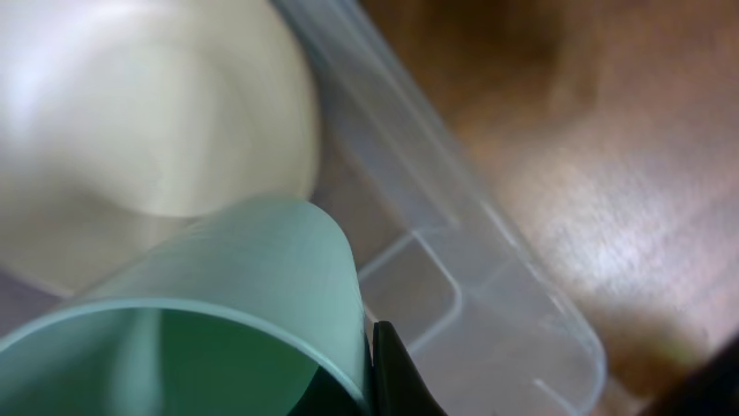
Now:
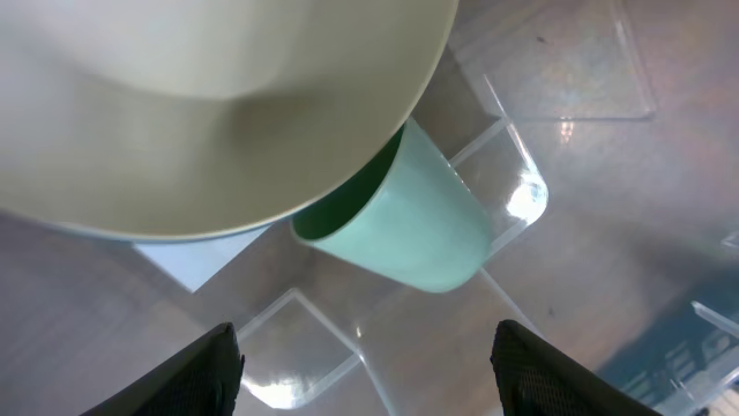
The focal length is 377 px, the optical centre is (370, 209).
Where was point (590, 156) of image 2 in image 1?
[502, 263]
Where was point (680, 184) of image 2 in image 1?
[604, 289]
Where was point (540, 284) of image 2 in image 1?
[477, 384]
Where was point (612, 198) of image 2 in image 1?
[534, 300]
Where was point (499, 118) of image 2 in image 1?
[411, 232]
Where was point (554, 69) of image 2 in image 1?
[453, 194]
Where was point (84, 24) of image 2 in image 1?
[113, 176]
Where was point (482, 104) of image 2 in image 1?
[394, 221]
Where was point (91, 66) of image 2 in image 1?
[112, 200]
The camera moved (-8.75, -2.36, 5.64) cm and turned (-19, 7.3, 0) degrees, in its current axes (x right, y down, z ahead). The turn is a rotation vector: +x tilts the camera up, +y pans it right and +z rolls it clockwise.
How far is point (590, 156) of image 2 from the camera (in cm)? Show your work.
Same point in image 1: (502, 263)
Lens distortion: small
Without the rotation = (502, 263) rotated by (19, -7.3, 0) degrees = (451, 137)
Disparity in x = 451 - 590 = -139 px
Pixels from centre = 451 - 370 = 81 px
Depth = (focal length * move right - pixels from centre * move ahead) / disparity = (377 * (-8.75) - 81 * 5.64) / (-139) = (-3298.75 - 456.84) / (-139) = -3755.59 / (-139) = 27.0 cm
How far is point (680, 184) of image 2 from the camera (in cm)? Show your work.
Same point in image 1: (604, 289)
Lens distortion: small
Without the rotation = (604, 289) rotated by (19, -7.3, 0) degrees = (539, 161)
Disparity in x = 539 - 680 = -141 px
Pixels from centre = 539 - 370 = 169 px
Depth = (focal length * move right - pixels from centre * move ahead) / disparity = (377 * (-8.75) - 169 * 5.64) / (-141) = (-3298.75 - 953.16) / (-141) = -4251.91 / (-141) = 30.2 cm
